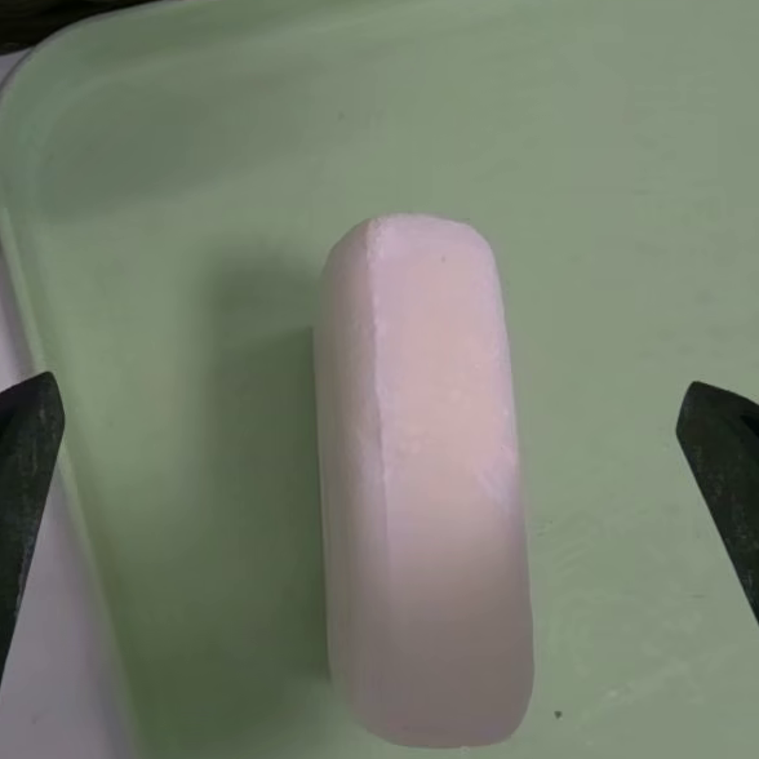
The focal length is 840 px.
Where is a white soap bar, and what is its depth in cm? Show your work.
Position in the image: (416, 416)
Edge pixels: (406, 214), (436, 746)
Apparent size = √((436 - 406)² + (746 - 214)²) = 533 px
Actual size ≈ 8.3 cm
Depth = focal length × actual size / apparent size = 840 × 8.3 / 533 = 13.1 cm
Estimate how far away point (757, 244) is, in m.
0.20
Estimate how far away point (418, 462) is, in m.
0.13
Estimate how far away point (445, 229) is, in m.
0.14
